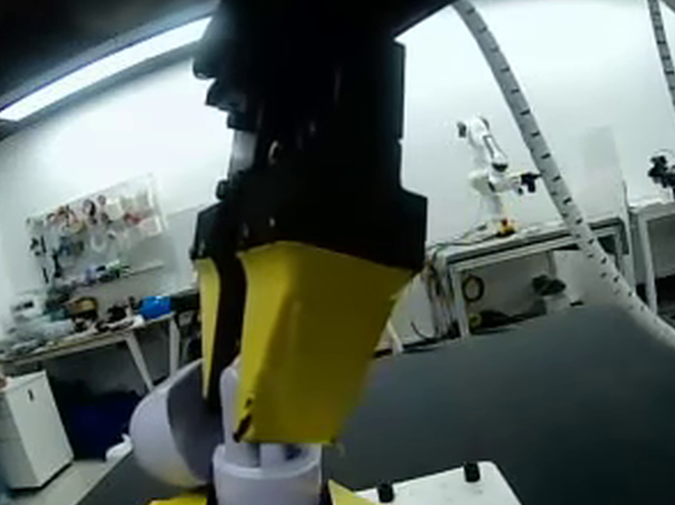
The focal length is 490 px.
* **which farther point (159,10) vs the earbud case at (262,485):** point (159,10)
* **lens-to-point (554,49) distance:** 2.94 m
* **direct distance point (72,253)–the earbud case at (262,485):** 3.67 m
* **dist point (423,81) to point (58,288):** 2.98 m
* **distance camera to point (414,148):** 3.06 m
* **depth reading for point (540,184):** 2.86 m
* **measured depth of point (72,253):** 3.20 m
